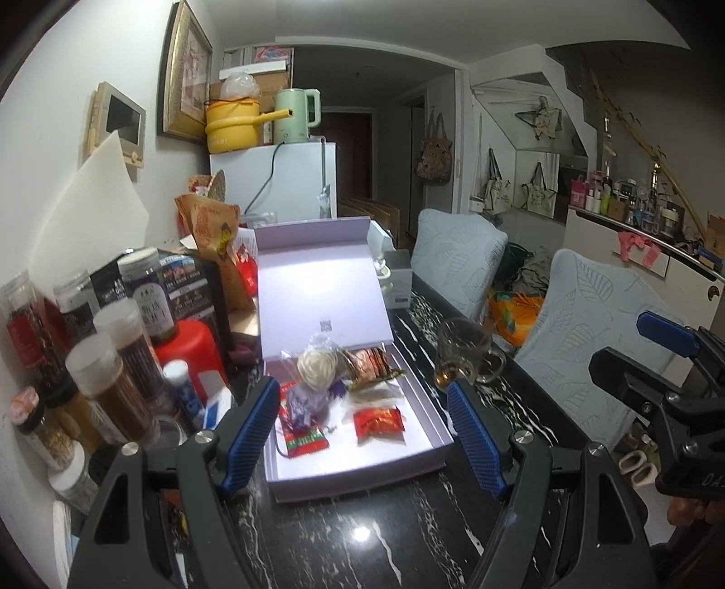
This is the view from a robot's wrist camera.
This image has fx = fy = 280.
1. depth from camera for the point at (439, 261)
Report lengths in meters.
The depth is 0.944 m.
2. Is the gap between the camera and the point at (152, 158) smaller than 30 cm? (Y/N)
N
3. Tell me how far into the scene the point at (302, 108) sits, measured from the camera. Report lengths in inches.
That's 35.0 in.
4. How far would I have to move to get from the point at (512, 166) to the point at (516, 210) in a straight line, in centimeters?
40.8 cm or so.
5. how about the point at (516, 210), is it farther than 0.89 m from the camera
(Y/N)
Y
